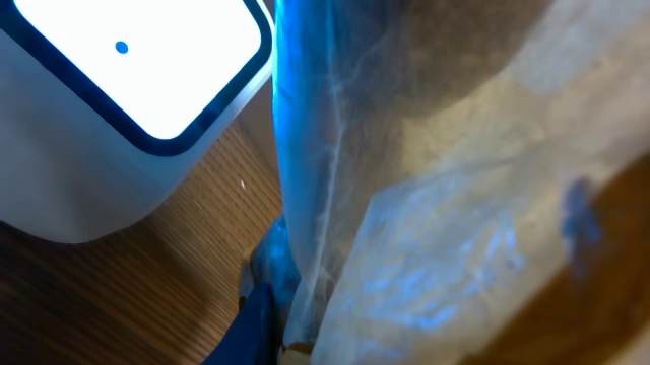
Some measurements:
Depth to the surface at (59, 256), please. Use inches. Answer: About 5.5 inches
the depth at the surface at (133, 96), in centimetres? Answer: About 11.0 centimetres
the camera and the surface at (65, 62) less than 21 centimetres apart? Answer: Yes
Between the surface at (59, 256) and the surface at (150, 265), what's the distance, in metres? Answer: About 0.042 metres
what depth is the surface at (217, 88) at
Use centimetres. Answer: About 13.5 centimetres
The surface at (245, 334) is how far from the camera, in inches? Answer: About 2.6 inches
